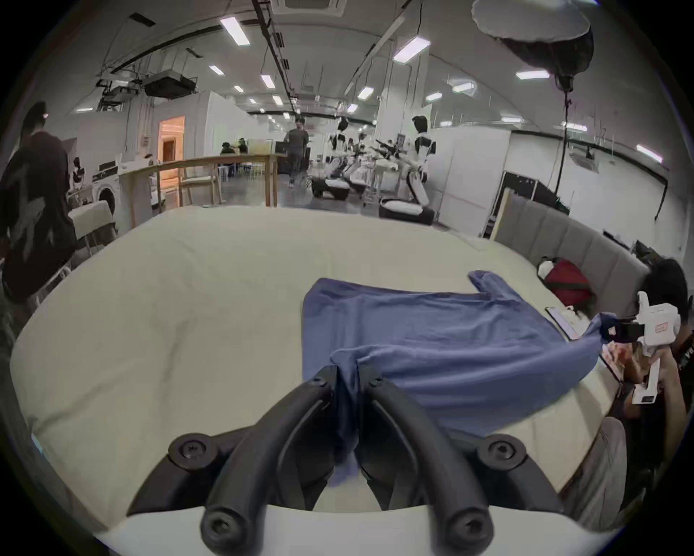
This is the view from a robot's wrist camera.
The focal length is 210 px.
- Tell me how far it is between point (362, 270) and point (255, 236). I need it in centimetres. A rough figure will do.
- Approximately 36 cm.
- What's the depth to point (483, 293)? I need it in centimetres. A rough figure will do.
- It's 46 cm away.
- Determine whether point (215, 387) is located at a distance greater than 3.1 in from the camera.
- Yep.
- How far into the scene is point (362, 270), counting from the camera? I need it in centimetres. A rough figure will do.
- Around 49 cm.
